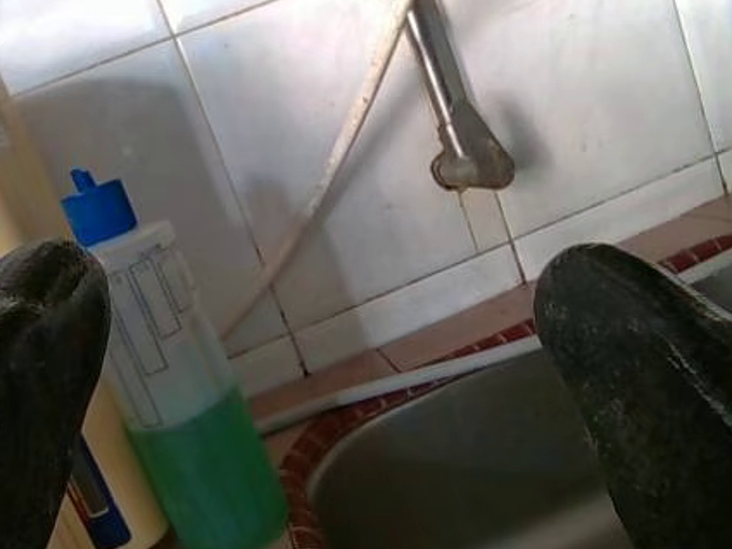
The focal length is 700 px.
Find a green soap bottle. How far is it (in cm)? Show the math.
Position in the image: (166, 368)
Opposite edges: (112, 384), (217, 340)
Span in the image = √((217 − 112)² + (384 − 340)²) = 114 px
Physical span ≈ 5.6 cm
Distance = focal length × physical span / span in the image = 700 × 5.6 / 114 = 34.4 cm
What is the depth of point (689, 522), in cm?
6.9
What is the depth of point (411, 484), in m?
0.472
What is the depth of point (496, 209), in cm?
56.3
